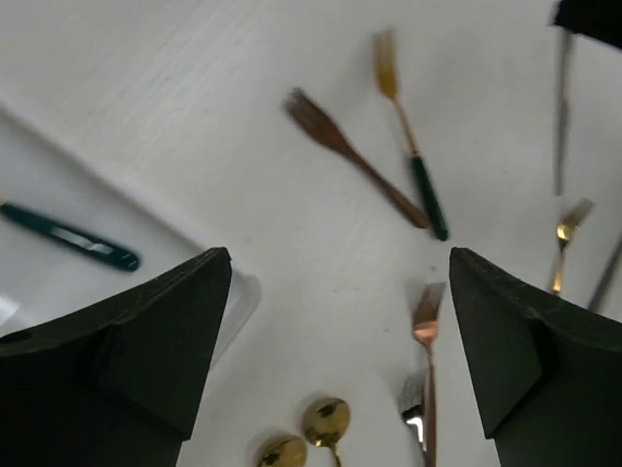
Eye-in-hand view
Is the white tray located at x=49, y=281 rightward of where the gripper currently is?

no

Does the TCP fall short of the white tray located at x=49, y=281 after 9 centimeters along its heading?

no

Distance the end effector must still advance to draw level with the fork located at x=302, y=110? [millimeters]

192 millimeters

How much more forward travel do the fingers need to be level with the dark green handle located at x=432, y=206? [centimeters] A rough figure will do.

16 centimeters

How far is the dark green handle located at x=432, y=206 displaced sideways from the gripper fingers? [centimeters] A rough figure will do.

right 8 centimeters

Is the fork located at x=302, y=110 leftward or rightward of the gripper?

left

